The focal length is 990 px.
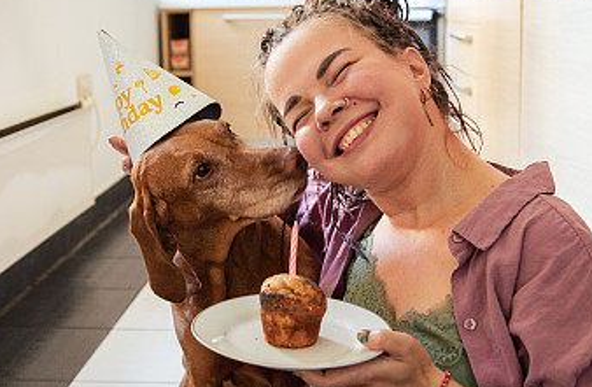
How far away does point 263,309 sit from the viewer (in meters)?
1.06

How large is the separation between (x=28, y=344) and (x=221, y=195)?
1.72 meters

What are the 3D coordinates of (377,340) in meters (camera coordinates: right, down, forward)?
(0.08, 0.14, 0.92)

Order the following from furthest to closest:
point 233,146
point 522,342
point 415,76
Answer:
point 233,146, point 415,76, point 522,342

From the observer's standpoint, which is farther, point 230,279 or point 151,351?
point 151,351

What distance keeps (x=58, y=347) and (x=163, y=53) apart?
319 cm

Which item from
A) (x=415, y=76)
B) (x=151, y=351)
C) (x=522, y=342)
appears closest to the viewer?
(x=522, y=342)

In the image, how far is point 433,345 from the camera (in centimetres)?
109

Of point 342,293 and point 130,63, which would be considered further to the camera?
point 130,63

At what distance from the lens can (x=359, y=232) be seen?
127 cm

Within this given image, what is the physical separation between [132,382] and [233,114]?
326 centimetres

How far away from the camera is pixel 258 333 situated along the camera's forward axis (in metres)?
1.09

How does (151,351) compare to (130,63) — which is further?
(151,351)

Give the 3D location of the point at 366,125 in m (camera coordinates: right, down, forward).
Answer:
(0.08, -0.08, 1.12)

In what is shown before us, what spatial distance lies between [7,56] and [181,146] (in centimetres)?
207

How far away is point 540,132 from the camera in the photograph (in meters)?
2.95

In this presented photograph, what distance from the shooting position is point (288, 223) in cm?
152

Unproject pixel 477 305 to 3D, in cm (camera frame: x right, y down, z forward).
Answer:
(19, 12, 104)

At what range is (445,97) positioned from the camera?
1277 mm

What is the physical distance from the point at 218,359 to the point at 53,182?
2446 mm

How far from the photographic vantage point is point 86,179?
13.9ft

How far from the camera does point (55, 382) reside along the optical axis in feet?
8.73

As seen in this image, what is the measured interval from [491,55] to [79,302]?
1.71 m
